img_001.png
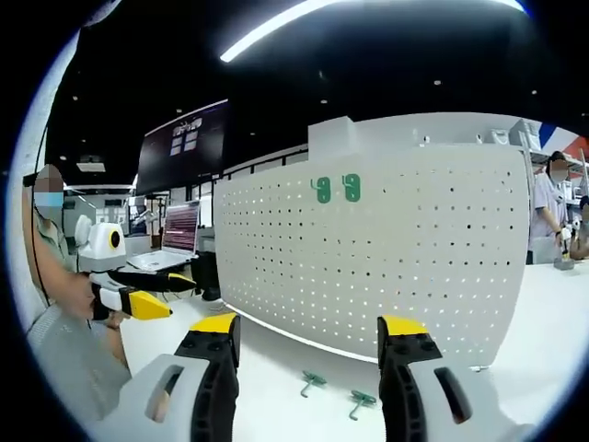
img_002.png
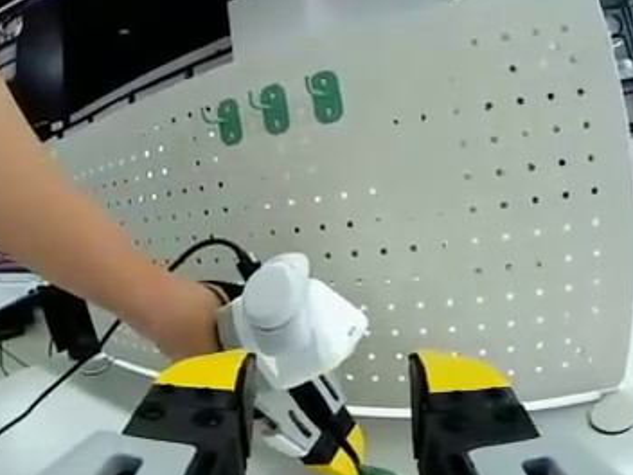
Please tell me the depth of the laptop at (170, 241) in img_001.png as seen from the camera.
Maybe 791 millimetres.
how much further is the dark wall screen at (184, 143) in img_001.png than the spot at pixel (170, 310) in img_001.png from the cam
Roughly 526 millimetres.
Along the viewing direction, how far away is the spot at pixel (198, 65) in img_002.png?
About 3577 millimetres from the camera.
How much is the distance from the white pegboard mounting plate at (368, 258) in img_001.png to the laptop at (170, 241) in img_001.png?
roughly 908 millimetres
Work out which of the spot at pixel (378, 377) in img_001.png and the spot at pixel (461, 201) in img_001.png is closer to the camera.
The spot at pixel (461, 201) in img_001.png is closer.
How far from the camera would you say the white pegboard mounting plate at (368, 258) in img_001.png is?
It's about 292 millimetres away.
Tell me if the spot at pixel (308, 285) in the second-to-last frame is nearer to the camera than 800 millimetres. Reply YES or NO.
YES
